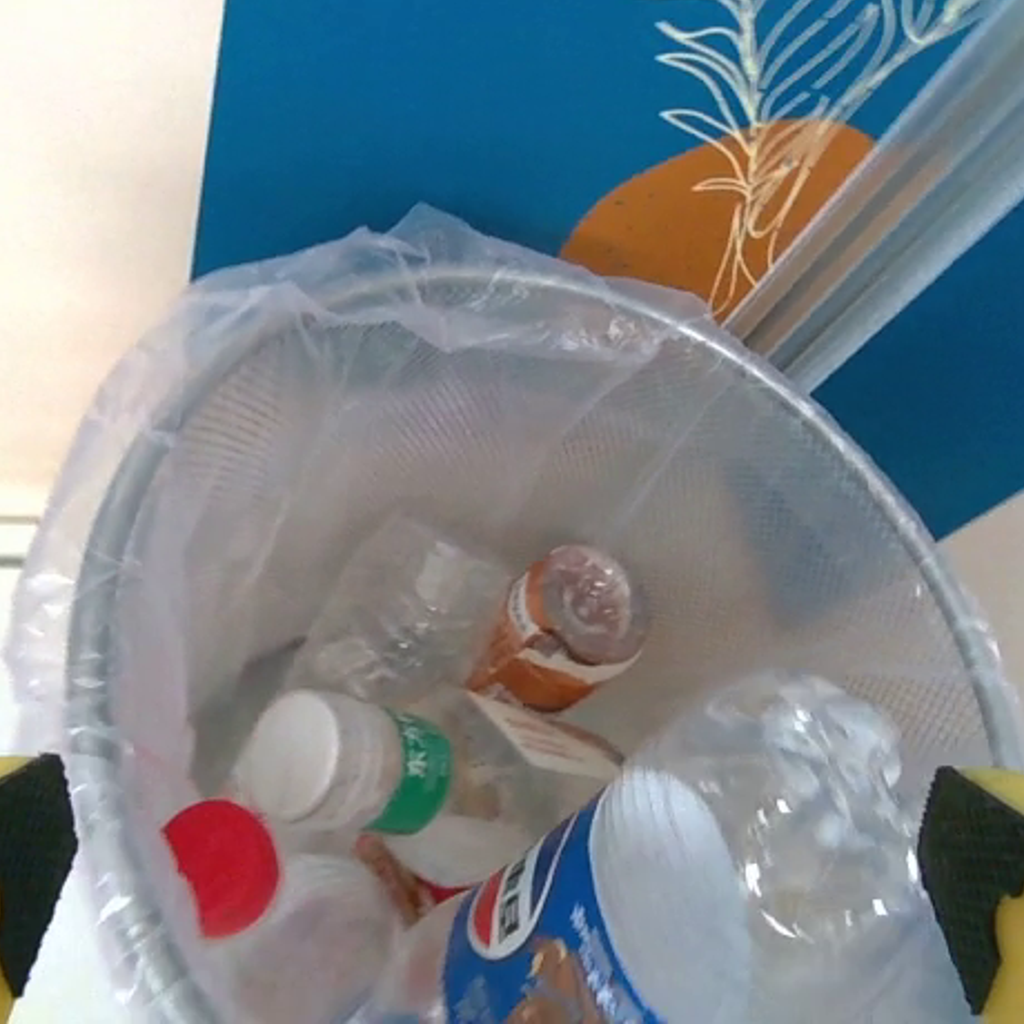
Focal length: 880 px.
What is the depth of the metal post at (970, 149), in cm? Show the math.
Real size ≈ 5.4 cm
Edges: (922, 96), (1019, 201)
Apparent size = √((1019 - 922)² + (201 - 96)²) = 143 px
Distance = focal length × real size / apparent size = 880 × 5.4 / 143 = 33.2 cm
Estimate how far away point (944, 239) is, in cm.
35.2
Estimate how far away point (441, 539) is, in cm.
37.1
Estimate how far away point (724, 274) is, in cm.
40.3
